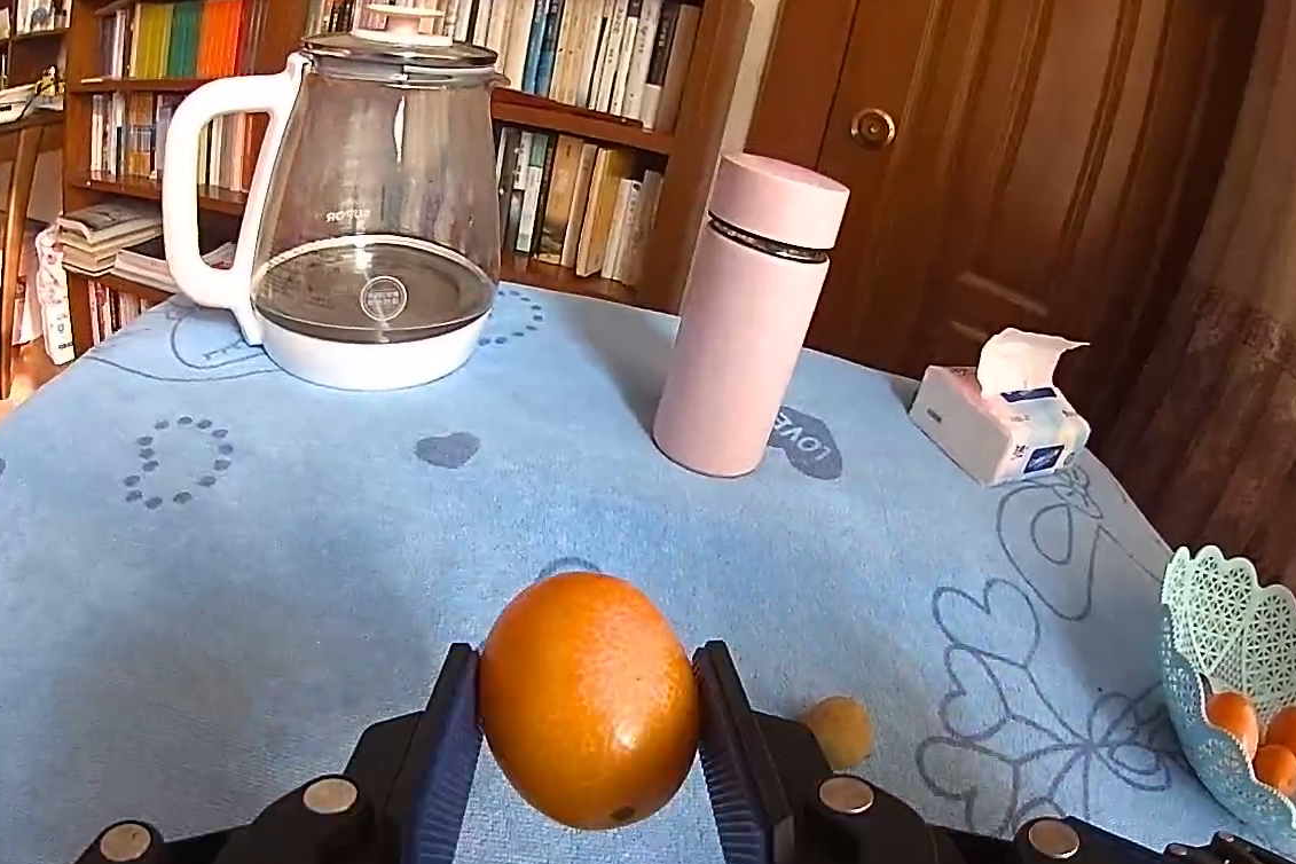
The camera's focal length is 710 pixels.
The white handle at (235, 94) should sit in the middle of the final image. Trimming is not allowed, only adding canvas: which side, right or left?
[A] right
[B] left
B

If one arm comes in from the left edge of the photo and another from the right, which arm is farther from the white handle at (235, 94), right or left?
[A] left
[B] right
B

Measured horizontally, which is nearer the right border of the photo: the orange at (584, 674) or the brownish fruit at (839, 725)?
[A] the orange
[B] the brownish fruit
B

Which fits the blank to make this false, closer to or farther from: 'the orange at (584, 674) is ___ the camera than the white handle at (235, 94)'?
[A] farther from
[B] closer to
A

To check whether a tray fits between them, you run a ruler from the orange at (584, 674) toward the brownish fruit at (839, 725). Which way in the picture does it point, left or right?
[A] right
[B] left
A

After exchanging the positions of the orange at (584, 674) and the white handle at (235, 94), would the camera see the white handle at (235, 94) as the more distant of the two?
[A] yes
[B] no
B

